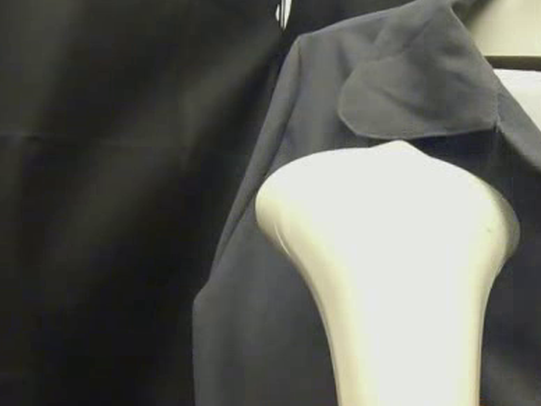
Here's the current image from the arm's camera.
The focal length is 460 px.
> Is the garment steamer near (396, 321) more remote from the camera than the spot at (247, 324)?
no
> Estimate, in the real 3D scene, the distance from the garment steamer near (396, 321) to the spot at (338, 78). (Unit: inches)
about 6.7 inches
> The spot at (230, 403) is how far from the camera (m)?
about 0.207 metres
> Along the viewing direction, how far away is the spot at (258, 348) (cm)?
about 21.3 centimetres
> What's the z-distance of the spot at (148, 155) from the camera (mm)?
about 816 millimetres
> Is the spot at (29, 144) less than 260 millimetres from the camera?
no
